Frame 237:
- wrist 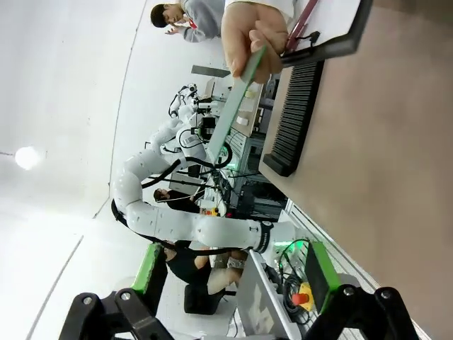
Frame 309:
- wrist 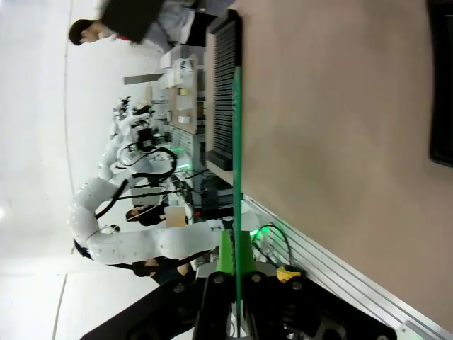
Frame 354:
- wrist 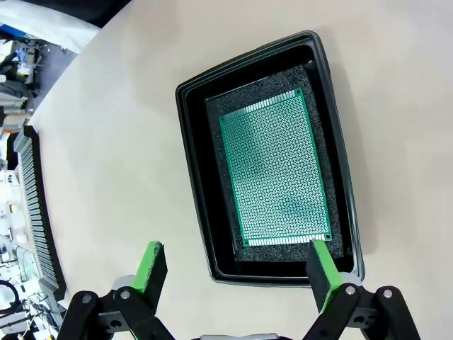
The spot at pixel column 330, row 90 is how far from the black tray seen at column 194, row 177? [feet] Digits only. 0.4
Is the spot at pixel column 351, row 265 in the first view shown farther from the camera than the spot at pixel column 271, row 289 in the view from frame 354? yes
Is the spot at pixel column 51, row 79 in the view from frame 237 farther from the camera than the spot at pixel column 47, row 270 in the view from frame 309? yes
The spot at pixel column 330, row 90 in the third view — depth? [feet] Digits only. 0.5
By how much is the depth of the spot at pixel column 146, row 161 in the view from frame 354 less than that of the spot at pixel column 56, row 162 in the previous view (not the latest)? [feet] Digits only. 12.9
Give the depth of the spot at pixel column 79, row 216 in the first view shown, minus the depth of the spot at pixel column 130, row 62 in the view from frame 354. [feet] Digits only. 12.8
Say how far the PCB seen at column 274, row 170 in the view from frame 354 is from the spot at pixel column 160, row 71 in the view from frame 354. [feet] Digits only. 0.6
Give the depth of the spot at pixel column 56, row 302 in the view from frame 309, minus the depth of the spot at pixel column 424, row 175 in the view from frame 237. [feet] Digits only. 7.9
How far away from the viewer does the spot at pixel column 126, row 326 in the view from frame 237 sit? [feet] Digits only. 0.3
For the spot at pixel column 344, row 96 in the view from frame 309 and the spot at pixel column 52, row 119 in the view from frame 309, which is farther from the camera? spot at pixel column 52, row 119 in the view from frame 309
